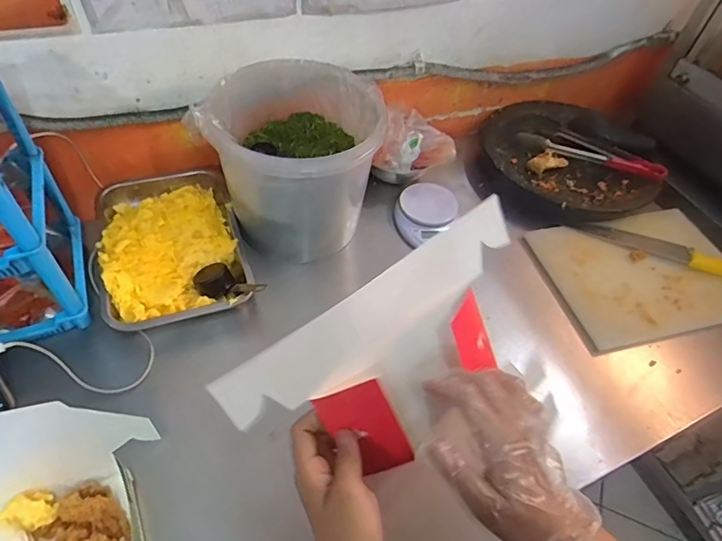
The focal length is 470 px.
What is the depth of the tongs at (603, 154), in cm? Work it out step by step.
Opposite edges: (548, 139), (661, 180)
Physical size ≈ 24.1 cm
Apparent size = √((661 − 548)² + (180 − 139)²) = 120 px
Distance = focal length × physical size ÷ apparent size = 470 × 24.1 ÷ 120 = 94.4 cm
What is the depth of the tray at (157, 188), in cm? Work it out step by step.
Opposite edges: (90, 268), (239, 233)
Physical size ≈ 24.4 cm
Apparent size = √((239 − 90)² + (268 − 233)²) = 153 px
Distance = focal length × physical size ÷ apparent size = 470 × 24.4 ÷ 153 = 75.0 cm
